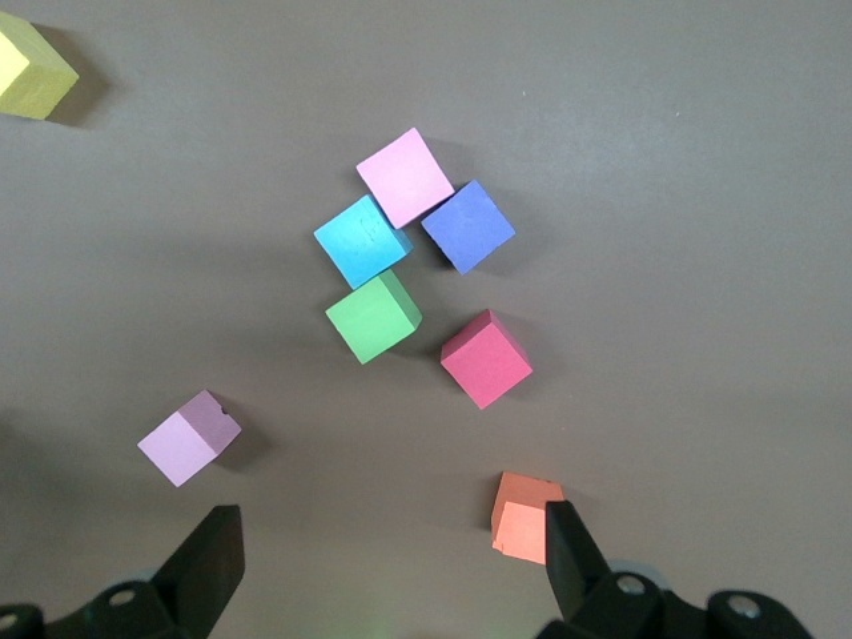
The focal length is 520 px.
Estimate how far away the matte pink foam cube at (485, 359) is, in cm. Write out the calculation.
True size: about 6.4 cm
Opposite edges: (458, 382), (513, 337)
Apparent size = sqrt((513 - 458)^2 + (382 - 337)^2) = 71 px
Distance from the camera = focal length * true size / apparent size = 520 * 6.4 / 71 = 46.9 cm
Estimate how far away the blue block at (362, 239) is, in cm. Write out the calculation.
True size: about 6.1 cm
Opposite edges: (343, 212), (384, 270)
Apparent size = sqrt((384 - 343)^2 + (270 - 212)^2) = 71 px
Distance from the camera = focal length * true size / apparent size = 520 * 6.1 / 71 = 44.7 cm
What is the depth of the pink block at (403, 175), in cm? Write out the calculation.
True size: about 6.2 cm
Opposite edges: (385, 147), (426, 211)
Apparent size = sqrt((426 - 385)^2 + (211 - 147)^2) = 76 px
Distance from the camera = focal length * true size / apparent size = 520 * 6.2 / 76 = 42.4 cm
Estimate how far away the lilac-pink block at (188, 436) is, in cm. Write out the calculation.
True size: about 5.9 cm
Opposite edges: (171, 415), (209, 461)
Apparent size = sqrt((209 - 171)^2 + (461 - 415)^2) = 60 px
Distance from the camera = focal length * true size / apparent size = 520 * 5.9 / 60 = 51.1 cm
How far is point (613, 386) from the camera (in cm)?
51.8
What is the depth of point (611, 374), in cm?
51.5
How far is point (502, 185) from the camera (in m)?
0.48
